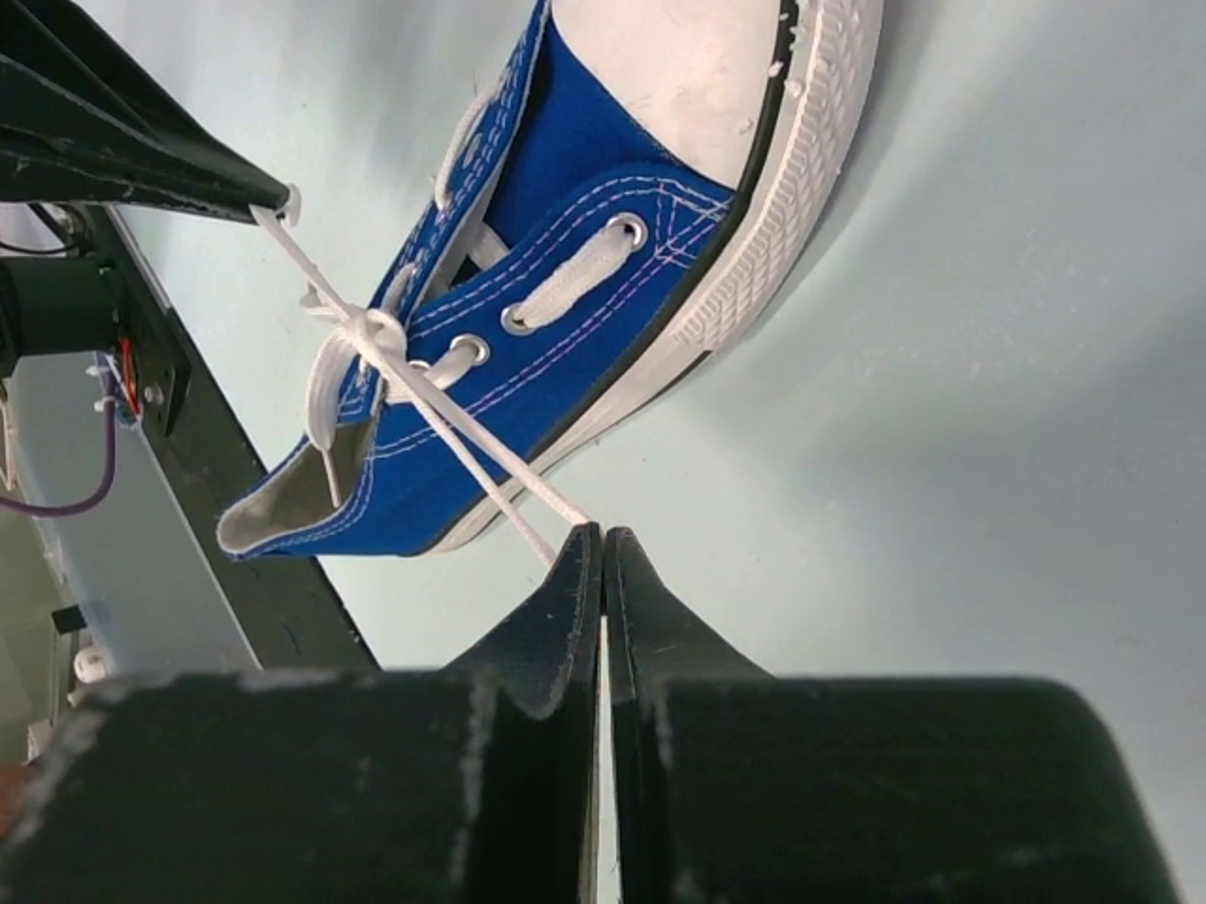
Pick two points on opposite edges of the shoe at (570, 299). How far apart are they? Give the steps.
True span ≈ 8.3 cm
Edge pixels: (453, 139), (646, 402)
Span in the image = √((646 - 453)² + (402 - 139)²) = 326 px
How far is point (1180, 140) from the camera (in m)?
0.13
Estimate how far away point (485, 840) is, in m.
0.04
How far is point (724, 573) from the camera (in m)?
0.21
